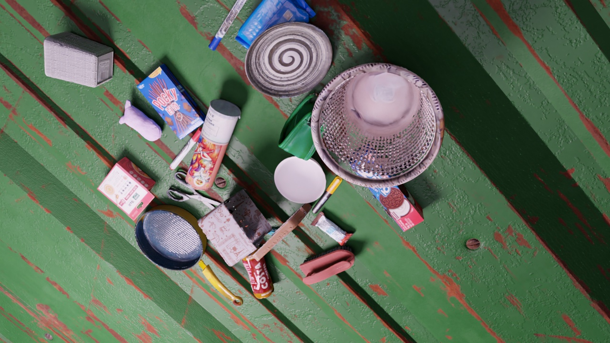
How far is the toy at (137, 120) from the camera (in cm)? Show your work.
Opposite edges: (124, 107), (160, 137)
Physical size across the view ≈ 11.3 cm
Size in the image = √((160 − 124)² + (137 − 107)²) = 47 px
Focal length ≈ 440 px
Depth = focal length × physical size ÷ size in the image = 440 × 11.3 ÷ 47 = 105.8 cm
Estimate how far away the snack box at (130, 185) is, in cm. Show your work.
Opposite edges: (109, 171), (148, 204)
Physical size across the view ≈ 13.4 cm
Size in the image = √((148 − 109)² + (204 − 171)²) = 51 px
Depth = focal length × physical size ÷ size in the image = 440 × 13.4 ÷ 51 = 115.6 cm
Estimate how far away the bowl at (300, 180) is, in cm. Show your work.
Opposite edges: (273, 180), (326, 180)
Physical size across the view ≈ 11.9 cm
Size in the image = 326 − 273 = 53 px
Depth = focal length × physical size ÷ size in the image = 440 × 11.9 ÷ 53 = 98.8 cm
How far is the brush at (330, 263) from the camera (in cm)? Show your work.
Opposite edges: (303, 273), (353, 253)
Physical size across the view ≈ 13.7 cm
Size in the image = √((353 − 303)² + (273 − 253)²) = 54 px
Depth = focal length × physical size ÷ size in the image = 440 × 13.7 ÷ 54 = 111.6 cm
